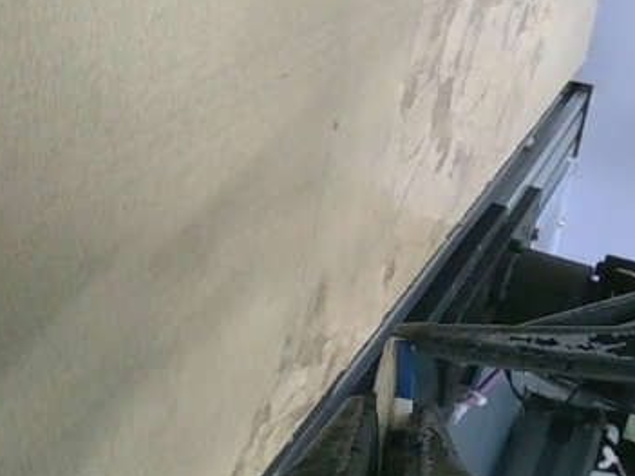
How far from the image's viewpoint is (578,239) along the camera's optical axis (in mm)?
798

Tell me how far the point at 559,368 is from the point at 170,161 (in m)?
0.09

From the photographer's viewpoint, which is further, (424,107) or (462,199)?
(462,199)

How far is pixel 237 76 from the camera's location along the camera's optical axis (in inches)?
7.38

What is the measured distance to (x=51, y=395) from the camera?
0.16 meters

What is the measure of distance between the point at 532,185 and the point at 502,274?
116mm

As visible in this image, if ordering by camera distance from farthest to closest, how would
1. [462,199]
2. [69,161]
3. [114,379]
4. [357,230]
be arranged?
[462,199], [357,230], [114,379], [69,161]

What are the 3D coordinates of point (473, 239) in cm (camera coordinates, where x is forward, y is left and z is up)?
(45.0, -9.2, -0.1)

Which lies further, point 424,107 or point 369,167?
point 424,107

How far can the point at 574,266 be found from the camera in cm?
49.4

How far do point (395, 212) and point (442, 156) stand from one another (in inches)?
2.18

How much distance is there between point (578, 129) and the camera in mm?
716

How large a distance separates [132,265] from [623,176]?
669mm

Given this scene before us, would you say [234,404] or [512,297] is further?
[512,297]

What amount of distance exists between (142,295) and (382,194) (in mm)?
143

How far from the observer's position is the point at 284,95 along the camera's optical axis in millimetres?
210

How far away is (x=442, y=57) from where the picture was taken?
1.048 ft

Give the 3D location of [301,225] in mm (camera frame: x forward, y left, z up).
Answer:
(242, 4, 4)

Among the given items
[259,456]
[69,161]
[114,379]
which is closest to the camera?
[69,161]

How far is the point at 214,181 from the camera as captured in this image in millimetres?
191

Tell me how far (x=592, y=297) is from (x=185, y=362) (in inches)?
13.80

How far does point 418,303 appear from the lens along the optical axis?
38.7 centimetres

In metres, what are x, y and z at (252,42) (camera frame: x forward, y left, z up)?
(0.189, 0.014, 0.045)
